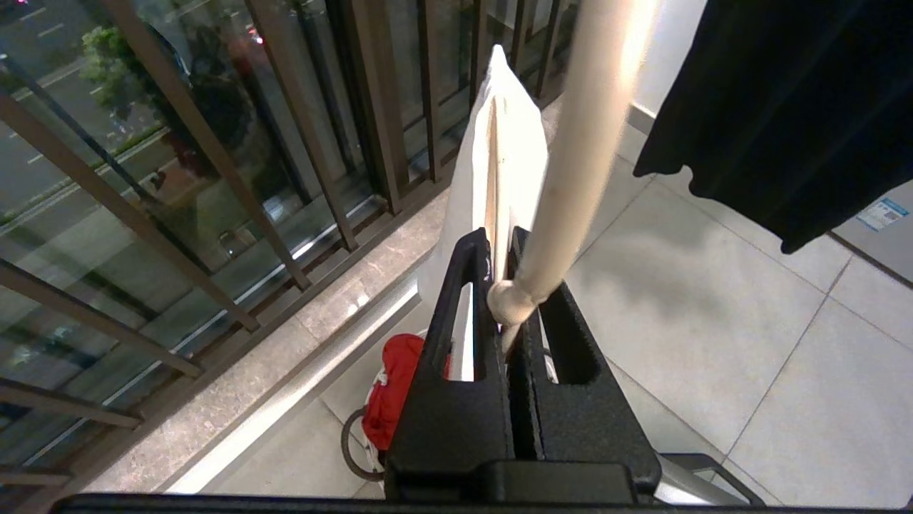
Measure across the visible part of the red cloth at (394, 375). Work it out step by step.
Physical size ≈ 20.6 cm
Opposite edges: (373, 444), (407, 334)
Size in pixels = sqrt((407 - 373)^2 + (444 - 334)^2) = 115 px
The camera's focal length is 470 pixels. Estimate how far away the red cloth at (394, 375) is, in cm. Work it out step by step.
Distance from the camera = focal length * physical size / size in pixels = 470 * 20.6 / 115 = 84.2 cm
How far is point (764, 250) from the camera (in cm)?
138.3
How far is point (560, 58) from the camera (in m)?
1.264
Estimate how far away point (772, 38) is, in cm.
59.6
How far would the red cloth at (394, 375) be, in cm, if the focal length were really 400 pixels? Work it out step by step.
Distance from the camera = focal length * physical size / size in pixels = 400 * 20.6 / 115 = 71.7 cm
